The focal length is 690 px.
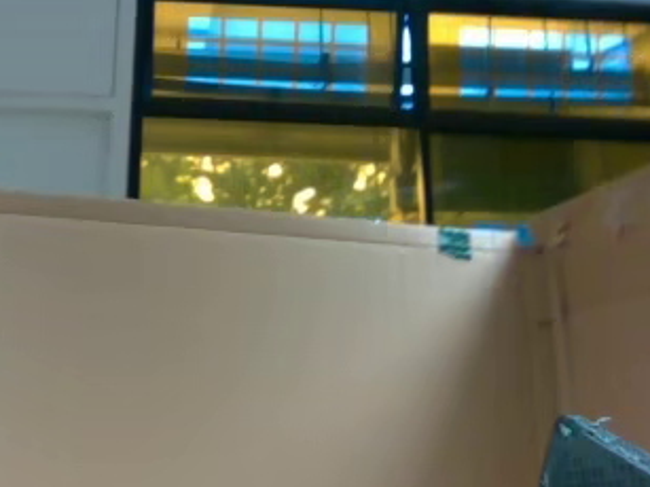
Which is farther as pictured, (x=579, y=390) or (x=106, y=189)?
(x=106, y=189)

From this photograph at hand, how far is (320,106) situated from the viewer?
2.95 metres

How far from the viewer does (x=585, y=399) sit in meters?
0.95

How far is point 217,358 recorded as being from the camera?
902 millimetres

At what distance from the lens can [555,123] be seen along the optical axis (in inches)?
125.50

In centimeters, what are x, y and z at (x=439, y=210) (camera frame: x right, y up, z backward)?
(46.4, 14.4, -300.0)

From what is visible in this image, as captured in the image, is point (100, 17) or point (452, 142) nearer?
point (100, 17)

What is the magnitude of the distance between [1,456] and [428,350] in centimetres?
57.5

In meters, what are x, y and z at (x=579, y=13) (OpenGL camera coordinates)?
(1.157, 1.069, -3.327)

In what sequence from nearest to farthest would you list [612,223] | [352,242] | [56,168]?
[612,223], [352,242], [56,168]

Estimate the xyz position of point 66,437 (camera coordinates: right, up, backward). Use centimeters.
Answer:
(-31.7, -23.8, -82.0)

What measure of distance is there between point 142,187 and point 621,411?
2.16 metres

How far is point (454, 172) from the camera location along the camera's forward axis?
3.05 meters

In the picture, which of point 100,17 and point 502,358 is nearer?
point 502,358

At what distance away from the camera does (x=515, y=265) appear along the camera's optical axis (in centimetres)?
106.5

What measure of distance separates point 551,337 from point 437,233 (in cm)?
20.6

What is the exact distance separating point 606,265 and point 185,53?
7.523 feet

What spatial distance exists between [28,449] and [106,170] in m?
1.97

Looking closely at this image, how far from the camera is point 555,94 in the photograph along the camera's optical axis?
127.62 inches

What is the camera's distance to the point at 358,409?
0.95m

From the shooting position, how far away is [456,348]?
1010 millimetres

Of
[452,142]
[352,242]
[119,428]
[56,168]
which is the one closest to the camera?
[119,428]

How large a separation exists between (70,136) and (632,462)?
276.9 centimetres
